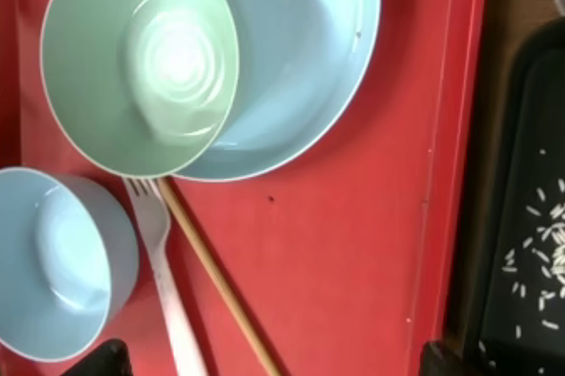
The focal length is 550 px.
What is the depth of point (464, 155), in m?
0.256
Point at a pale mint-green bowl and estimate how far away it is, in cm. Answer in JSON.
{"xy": [140, 59], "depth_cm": 32.1}
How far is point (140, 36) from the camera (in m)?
0.319
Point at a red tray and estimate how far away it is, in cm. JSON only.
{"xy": [329, 231], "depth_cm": 29.9}
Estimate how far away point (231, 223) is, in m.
0.319
